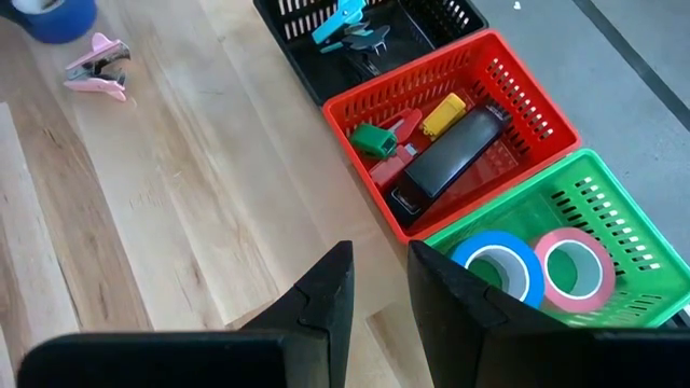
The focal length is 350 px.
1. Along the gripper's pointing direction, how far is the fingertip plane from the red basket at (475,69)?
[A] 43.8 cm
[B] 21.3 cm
B
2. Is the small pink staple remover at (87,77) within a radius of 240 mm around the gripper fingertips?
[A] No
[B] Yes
A
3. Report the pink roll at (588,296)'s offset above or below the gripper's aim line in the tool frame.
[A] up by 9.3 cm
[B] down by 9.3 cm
B
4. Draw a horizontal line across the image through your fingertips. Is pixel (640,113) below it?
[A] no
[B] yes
A
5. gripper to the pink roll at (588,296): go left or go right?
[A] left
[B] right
B
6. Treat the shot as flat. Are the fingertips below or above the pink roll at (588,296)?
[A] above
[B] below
A
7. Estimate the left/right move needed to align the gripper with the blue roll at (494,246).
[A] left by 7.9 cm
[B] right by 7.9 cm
B
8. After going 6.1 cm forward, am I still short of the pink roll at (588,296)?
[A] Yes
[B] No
A
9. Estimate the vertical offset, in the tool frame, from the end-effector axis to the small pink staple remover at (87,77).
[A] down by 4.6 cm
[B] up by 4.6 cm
B
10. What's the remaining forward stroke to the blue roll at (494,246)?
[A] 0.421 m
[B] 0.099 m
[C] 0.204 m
B
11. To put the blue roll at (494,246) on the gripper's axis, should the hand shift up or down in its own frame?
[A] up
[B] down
B
